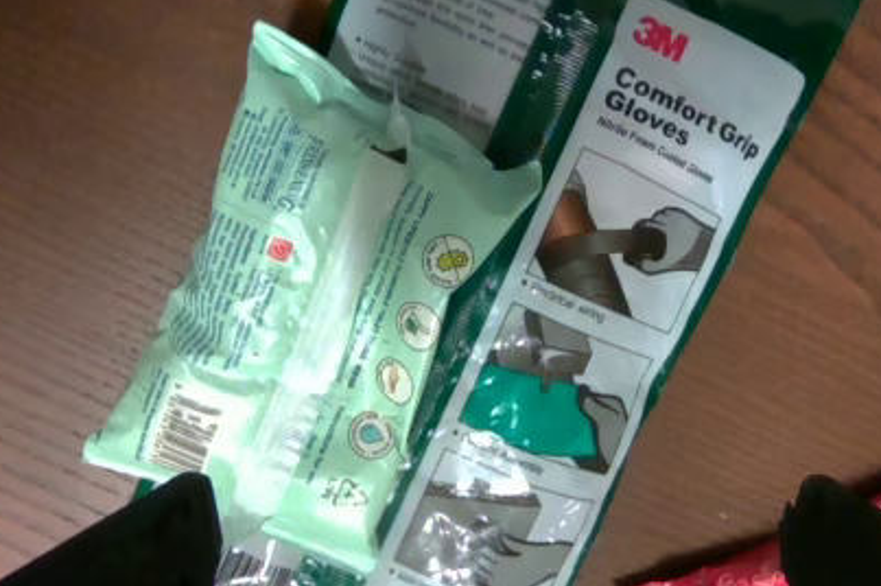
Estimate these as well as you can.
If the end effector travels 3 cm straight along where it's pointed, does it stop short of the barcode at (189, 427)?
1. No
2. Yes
2
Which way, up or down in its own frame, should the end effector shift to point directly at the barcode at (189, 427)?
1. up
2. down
2
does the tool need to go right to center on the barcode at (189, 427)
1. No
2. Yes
1
